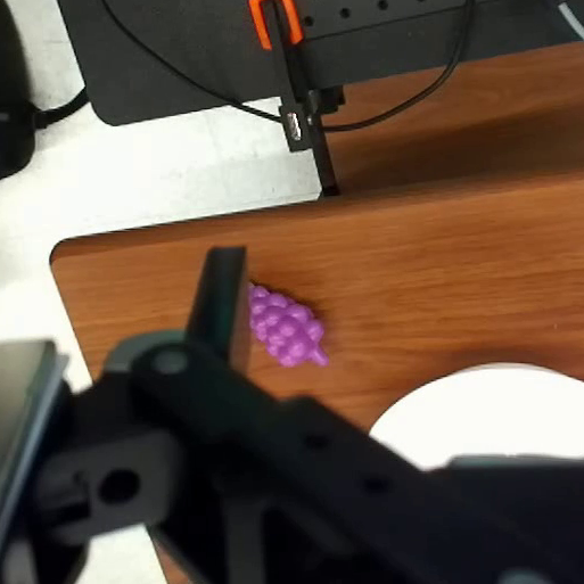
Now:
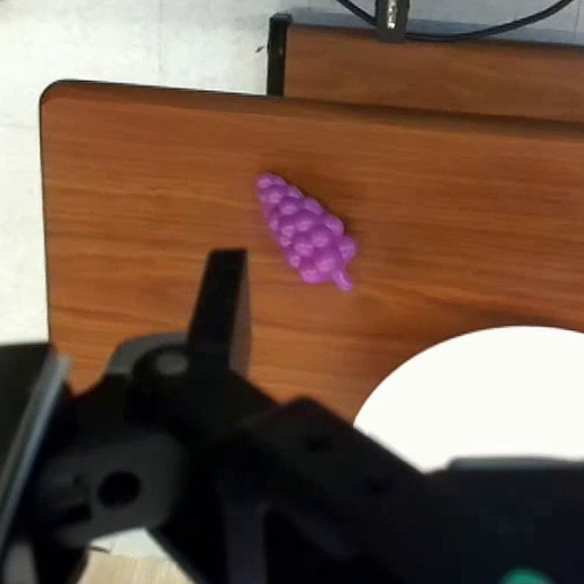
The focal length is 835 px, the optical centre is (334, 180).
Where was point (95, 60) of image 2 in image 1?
[157, 150]
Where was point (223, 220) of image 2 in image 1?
hidden
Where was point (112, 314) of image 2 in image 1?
hidden
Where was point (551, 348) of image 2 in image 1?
[514, 384]
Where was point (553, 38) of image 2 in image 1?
hidden
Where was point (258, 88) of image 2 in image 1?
hidden
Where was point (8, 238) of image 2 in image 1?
hidden
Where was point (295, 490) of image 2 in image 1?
on the gripper
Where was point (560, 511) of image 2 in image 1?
on the gripper
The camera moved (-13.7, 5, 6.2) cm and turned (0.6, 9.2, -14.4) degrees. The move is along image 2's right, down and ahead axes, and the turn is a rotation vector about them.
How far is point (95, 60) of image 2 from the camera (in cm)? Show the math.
Same point in image 1: (157, 150)
Lens distortion: small
Without the rotation = (157, 150) rotated by (-0.6, -9.2, 14.4) degrees = (25, 95)
Disparity in x = 25 - 95 = -70 px
Pixels from centre = 25 - 334 = -309 px
Depth = (focal length * move right - pixels from centre * move ahead) / disparity = (835 * (-13.7) - (-309) * 6.2) / (-70) = (-11439.5 - (-1915.8)) / (-70) = -9523.7 / (-70) = 136.1 cm
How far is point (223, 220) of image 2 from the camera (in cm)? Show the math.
Same point in image 1: hidden, so can't triangulate
Estimated depth ≈ 53.1 cm
